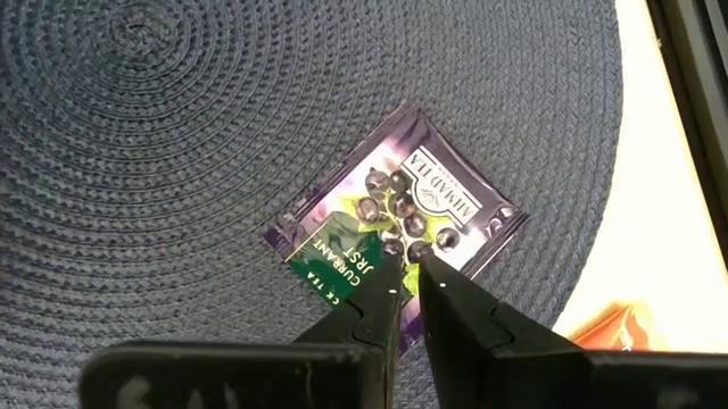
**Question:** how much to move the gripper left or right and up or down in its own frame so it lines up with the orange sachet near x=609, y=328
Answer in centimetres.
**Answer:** right: 8.8 cm, down: 4.1 cm

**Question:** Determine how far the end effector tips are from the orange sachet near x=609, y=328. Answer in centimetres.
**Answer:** 10.1 cm

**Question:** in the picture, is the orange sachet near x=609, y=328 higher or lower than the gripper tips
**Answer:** lower

